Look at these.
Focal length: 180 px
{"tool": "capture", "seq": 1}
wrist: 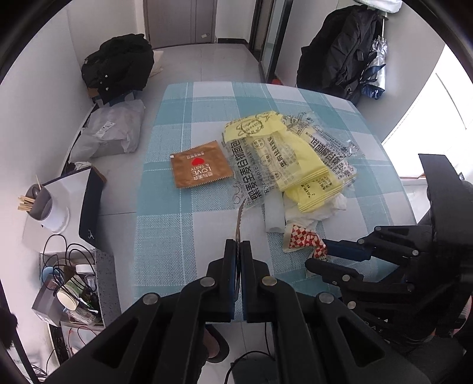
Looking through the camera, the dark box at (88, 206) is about 41.4 centimetres away.
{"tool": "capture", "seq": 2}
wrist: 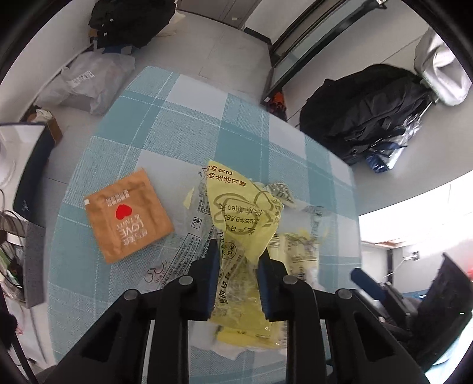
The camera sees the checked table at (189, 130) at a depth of 18.7 centimetres.
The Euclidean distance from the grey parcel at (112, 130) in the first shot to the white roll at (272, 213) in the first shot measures 80.2 centimetres.
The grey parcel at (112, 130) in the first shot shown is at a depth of 62.7 centimetres.
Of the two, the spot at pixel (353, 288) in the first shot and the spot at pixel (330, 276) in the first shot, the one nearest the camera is the spot at pixel (353, 288) in the first shot.
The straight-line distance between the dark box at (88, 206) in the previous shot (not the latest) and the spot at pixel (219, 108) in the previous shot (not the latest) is 47.0 centimetres.
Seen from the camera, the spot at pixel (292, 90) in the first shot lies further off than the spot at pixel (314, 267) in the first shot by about 17.1 centimetres.
